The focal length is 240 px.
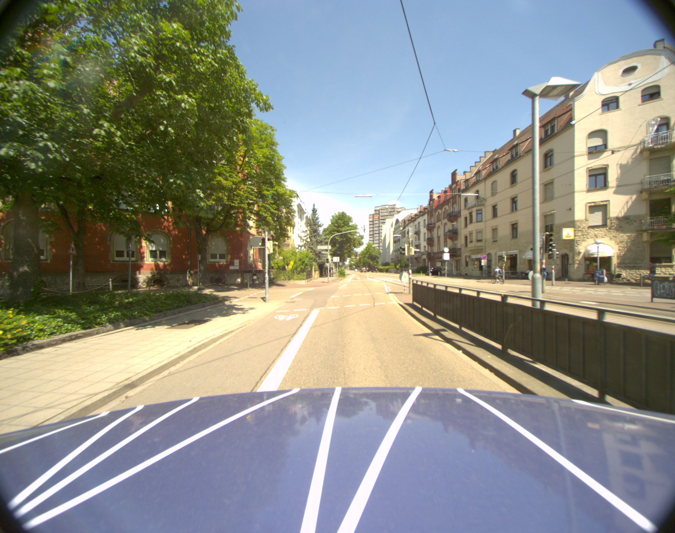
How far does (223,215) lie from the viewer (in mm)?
17733

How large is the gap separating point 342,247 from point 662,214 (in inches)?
1524

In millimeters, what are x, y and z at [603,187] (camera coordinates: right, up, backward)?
(24505, 7516, -21931)

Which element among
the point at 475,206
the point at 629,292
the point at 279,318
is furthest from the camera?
the point at 475,206

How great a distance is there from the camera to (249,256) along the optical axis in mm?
25038

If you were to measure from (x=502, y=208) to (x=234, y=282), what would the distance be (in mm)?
35452

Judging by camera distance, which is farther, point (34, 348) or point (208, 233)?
point (208, 233)

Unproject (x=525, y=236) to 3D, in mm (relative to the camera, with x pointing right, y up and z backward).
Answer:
(22616, 3881, -28681)

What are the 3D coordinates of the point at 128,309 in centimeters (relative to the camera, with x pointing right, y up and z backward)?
(-610, -117, -688)

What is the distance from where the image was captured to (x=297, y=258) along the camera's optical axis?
29.8 m

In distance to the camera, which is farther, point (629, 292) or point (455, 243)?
point (455, 243)

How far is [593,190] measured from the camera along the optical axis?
85.0 feet

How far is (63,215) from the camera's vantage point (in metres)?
13.8

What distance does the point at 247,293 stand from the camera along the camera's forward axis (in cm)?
1678

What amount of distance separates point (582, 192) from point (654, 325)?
22.2 metres

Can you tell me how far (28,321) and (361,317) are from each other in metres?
8.66

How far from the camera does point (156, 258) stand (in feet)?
64.3

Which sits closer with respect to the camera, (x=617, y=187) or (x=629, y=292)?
(x=629, y=292)

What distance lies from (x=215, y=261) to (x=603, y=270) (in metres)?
37.6

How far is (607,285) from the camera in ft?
70.0

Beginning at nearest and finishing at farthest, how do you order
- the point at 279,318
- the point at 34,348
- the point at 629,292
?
the point at 34,348 → the point at 279,318 → the point at 629,292

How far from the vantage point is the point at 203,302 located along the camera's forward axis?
32.1 ft

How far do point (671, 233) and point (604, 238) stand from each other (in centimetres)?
362
